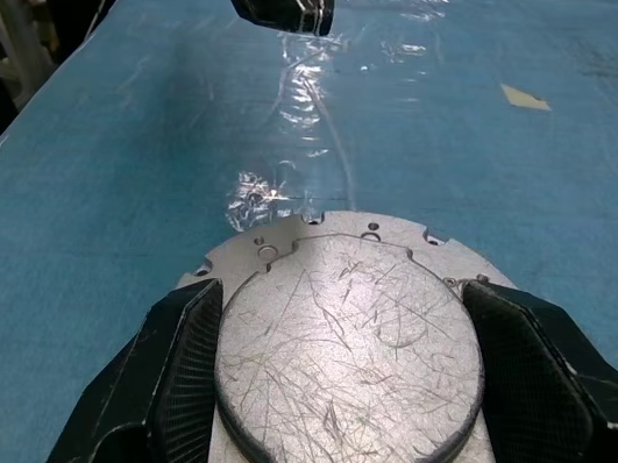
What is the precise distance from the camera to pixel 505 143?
0.758ft

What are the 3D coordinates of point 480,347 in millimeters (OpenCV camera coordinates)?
(34, 23, 92)

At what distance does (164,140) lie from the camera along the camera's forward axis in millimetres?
209

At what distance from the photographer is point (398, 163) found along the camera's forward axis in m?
0.211

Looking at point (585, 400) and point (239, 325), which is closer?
point (585, 400)

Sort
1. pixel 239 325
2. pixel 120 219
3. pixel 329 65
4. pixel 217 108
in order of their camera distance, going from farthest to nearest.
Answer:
1. pixel 329 65
2. pixel 217 108
3. pixel 120 219
4. pixel 239 325

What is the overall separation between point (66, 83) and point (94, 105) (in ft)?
0.103

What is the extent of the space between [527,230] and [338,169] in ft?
0.264

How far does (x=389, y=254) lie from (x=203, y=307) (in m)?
0.043

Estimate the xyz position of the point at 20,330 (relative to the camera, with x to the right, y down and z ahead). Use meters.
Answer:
(-0.086, 0.030, 0.132)

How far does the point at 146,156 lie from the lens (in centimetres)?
19.9

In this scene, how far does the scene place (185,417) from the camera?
0.070 m

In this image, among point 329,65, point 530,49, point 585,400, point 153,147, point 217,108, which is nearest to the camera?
point 585,400

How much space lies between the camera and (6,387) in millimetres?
119

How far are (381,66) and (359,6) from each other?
0.102 meters

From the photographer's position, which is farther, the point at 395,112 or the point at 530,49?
the point at 530,49

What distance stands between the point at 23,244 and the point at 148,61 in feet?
0.496

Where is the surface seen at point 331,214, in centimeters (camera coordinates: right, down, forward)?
(0.6, -0.4, 12.0)

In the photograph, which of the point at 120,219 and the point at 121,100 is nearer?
the point at 120,219

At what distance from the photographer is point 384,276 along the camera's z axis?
0.325 ft

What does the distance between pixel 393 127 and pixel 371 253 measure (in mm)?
144

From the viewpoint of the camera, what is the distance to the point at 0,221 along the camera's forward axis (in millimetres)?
164

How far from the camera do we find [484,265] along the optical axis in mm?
110
